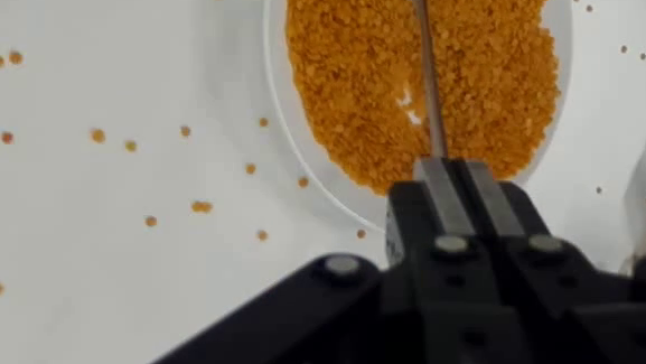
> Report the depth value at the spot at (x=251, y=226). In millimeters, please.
329 mm
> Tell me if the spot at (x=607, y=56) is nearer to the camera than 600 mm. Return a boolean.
true
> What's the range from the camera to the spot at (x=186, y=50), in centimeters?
30.2 cm
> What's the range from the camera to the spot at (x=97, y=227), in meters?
0.292 m
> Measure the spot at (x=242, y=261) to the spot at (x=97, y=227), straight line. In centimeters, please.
6.5 cm
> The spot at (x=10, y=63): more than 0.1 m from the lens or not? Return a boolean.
true
